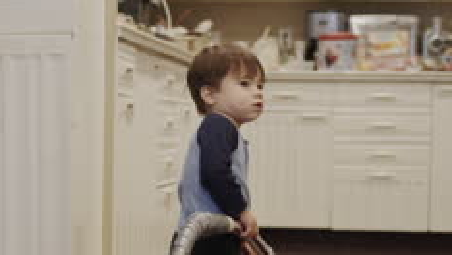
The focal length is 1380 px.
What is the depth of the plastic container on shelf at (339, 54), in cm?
687.1
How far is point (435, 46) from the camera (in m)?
6.86
